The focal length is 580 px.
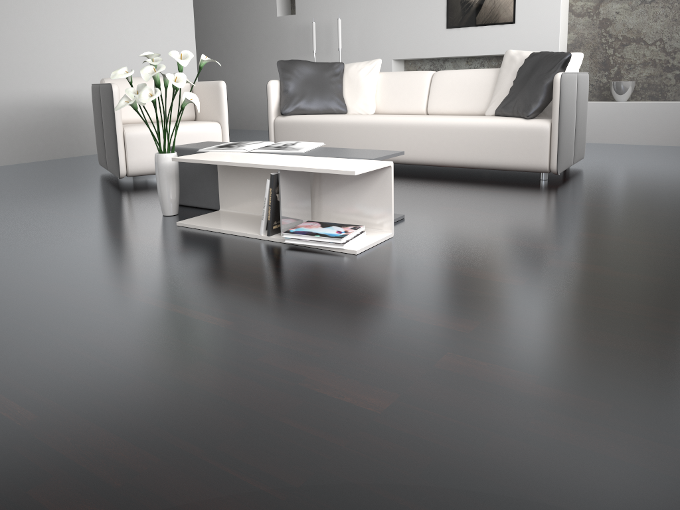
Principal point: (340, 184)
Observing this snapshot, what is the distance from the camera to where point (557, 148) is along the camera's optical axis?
3.49 metres

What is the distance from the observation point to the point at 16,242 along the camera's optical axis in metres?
2.47

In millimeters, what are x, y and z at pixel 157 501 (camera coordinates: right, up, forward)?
(-284, -492, 909)

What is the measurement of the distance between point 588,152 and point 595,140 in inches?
29.9

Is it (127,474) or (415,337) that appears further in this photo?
(415,337)

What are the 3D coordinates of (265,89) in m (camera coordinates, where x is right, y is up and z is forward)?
(-1.01, 1.28, 7.90)

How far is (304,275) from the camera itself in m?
1.96

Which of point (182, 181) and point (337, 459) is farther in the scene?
point (182, 181)

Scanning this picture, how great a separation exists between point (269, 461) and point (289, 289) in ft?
2.75

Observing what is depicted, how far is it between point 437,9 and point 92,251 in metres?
4.97

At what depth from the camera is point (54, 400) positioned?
1208 mm

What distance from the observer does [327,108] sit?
4.65m

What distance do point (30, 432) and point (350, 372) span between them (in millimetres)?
638

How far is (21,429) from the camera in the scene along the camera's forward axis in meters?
1.11

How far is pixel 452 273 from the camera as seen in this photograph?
6.38ft

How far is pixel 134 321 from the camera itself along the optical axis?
63.1 inches

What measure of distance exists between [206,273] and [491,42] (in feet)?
15.9

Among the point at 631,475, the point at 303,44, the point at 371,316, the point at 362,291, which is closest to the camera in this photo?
the point at 631,475

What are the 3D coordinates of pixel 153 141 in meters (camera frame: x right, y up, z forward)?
(-1.22, 0.29, 3.82)

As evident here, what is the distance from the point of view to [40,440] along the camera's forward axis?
1072 mm

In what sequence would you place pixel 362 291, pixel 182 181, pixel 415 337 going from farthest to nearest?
pixel 182 181, pixel 362 291, pixel 415 337

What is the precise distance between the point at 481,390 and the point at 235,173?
1865 mm

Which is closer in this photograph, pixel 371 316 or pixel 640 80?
pixel 371 316
